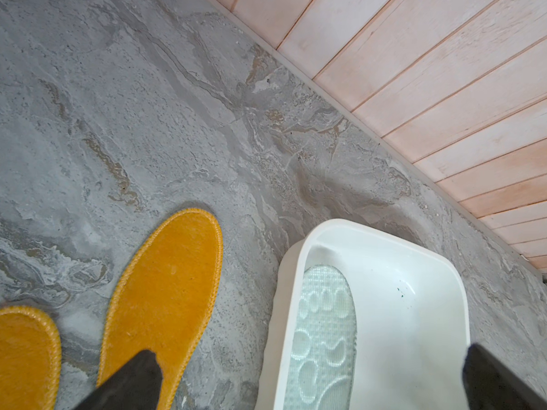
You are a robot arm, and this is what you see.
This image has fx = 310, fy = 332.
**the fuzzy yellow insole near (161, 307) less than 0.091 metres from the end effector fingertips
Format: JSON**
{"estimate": false}

